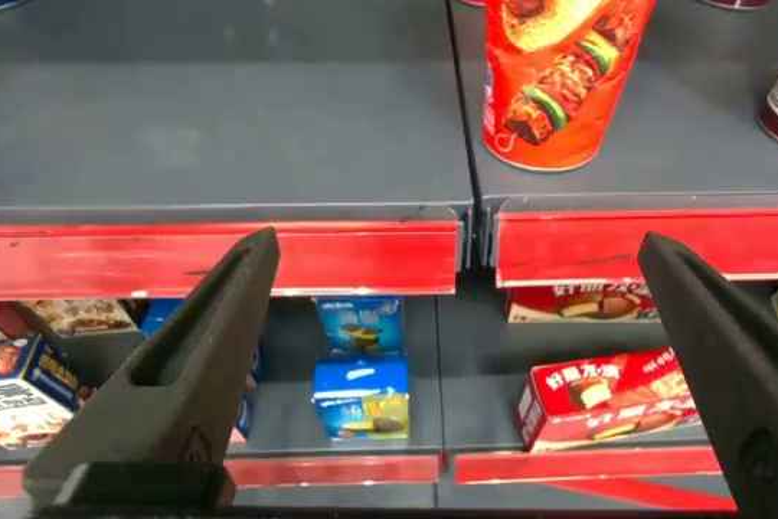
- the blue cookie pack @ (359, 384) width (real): 98 millimetres
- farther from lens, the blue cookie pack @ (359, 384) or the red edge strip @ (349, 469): The red edge strip
